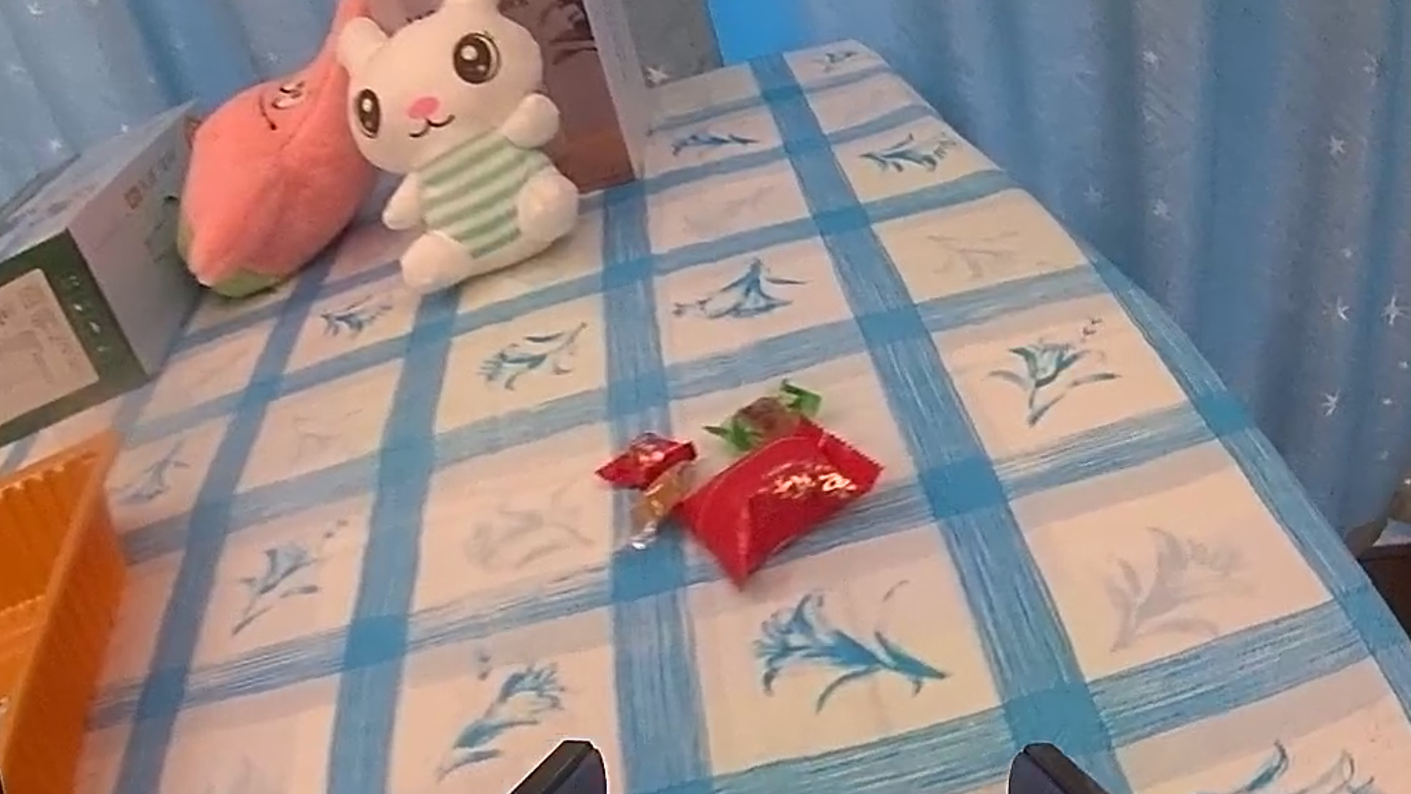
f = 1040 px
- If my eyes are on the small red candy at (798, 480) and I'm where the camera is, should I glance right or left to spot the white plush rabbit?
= left
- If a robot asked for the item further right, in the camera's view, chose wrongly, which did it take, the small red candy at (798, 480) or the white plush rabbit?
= the white plush rabbit
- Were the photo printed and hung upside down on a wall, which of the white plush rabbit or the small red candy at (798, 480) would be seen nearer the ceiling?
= the small red candy
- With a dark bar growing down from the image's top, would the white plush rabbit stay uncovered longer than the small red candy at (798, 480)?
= no
